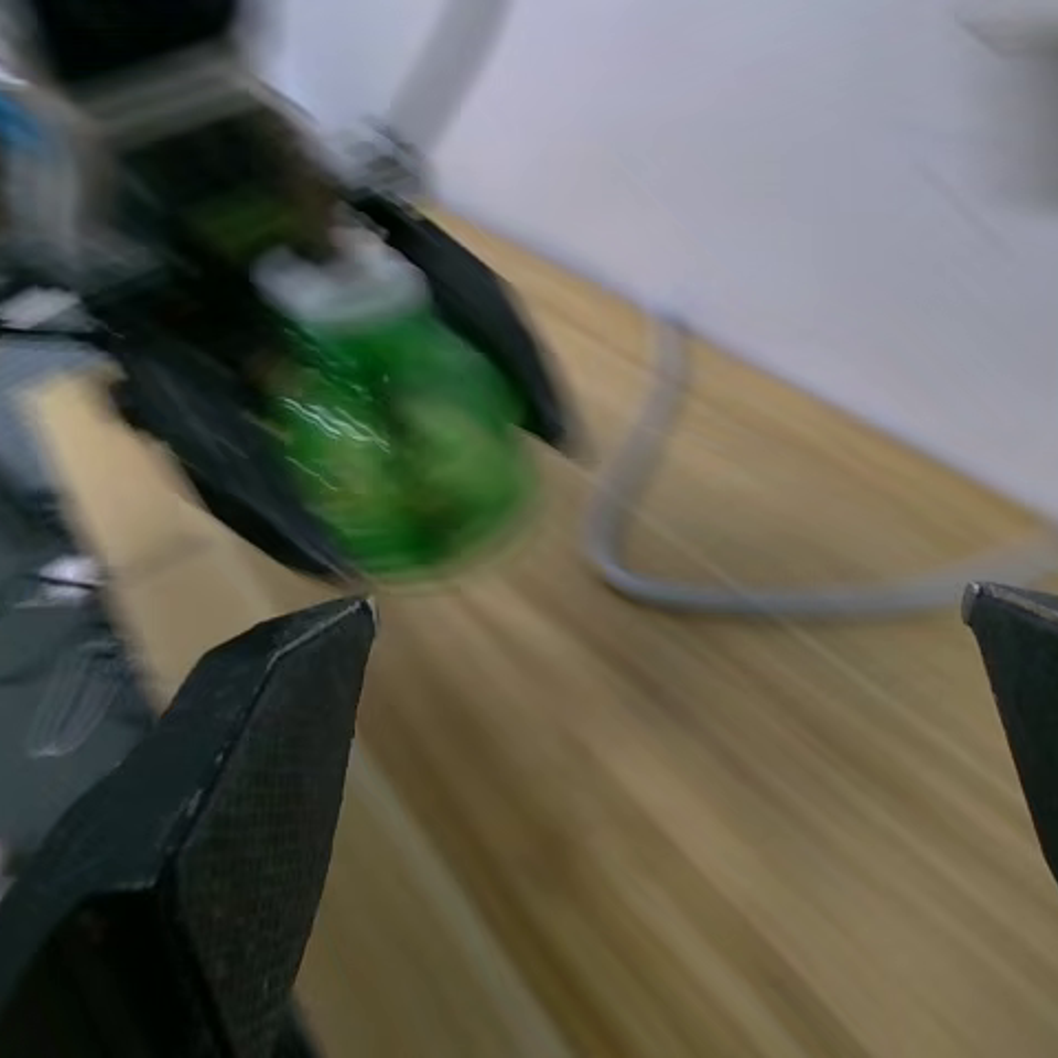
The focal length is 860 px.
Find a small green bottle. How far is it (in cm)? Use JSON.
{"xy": [404, 446], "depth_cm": 15.7}
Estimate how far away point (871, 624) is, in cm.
33.0
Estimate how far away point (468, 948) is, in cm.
28.1
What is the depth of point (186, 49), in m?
0.168
